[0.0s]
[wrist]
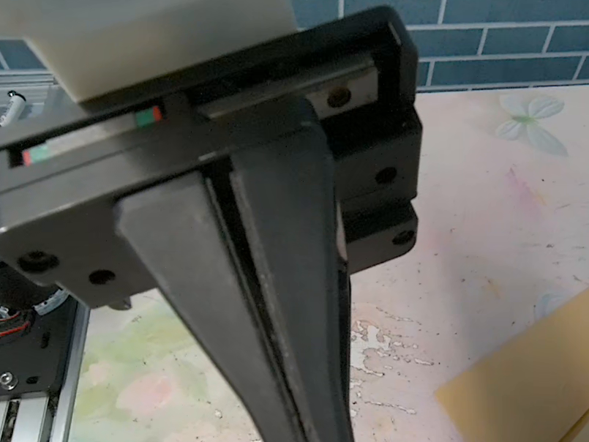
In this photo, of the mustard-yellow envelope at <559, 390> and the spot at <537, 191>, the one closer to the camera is the mustard-yellow envelope at <559, 390>.
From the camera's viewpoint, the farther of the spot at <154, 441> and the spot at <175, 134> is the spot at <154, 441>.
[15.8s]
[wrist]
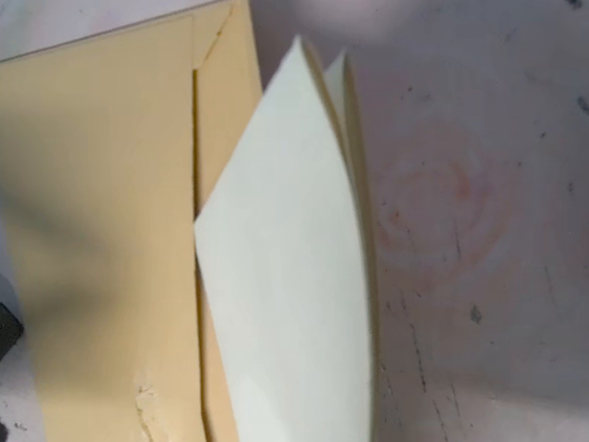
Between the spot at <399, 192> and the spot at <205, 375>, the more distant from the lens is the spot at <205, 375>.
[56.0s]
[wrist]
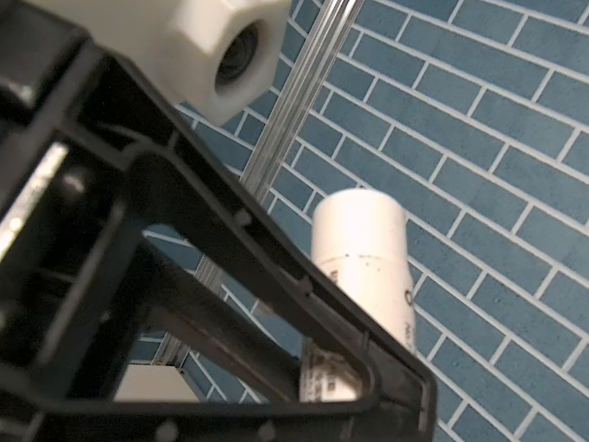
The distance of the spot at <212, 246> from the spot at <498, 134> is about 22in.
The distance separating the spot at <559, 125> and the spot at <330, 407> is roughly 21in.
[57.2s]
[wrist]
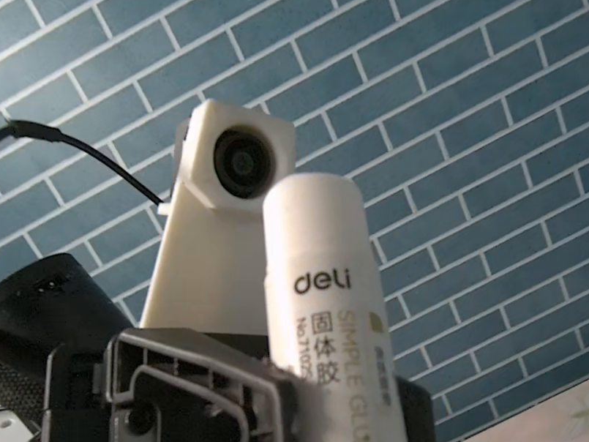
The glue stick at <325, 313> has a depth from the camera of 4in.
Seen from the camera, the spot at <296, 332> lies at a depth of 4in.
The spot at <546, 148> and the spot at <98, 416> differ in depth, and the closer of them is the spot at <98, 416>.
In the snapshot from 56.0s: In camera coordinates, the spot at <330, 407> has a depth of 3in.
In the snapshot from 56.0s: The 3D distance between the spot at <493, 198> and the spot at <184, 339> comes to 20in.
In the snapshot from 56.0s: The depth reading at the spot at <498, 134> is 22in.
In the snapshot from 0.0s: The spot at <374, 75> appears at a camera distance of 5in.
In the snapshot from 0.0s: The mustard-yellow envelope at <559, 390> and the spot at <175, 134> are 16in apart.
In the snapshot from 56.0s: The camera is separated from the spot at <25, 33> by 3in.
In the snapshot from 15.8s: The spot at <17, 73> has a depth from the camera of 8in.
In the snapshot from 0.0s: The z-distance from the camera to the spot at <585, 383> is 15in.
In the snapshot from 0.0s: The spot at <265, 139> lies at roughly 4in from the camera.
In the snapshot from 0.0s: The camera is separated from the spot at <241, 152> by 4in.
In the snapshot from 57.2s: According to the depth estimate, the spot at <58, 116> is 27in from the camera.
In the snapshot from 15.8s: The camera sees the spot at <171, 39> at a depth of 6in.
